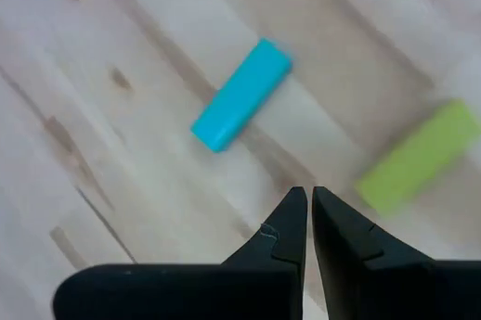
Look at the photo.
- To tow the yellow-green block at (x=440, y=140) further from the centre of the photo, which side of it should the rope be tied to, right or left?
- Right
- Treating the image as a 2D array with row 0 at the bottom, is the cyan-blue block at (x=265, y=68) in a higher-numbered row than the yellow-green block at (x=440, y=140)?
- Yes
- Which way would a fan aimed from the yellow-green block at (x=440, y=140) at the cyan-blue block at (x=265, y=68) push the air, right or left as seen by the camera?
- Left
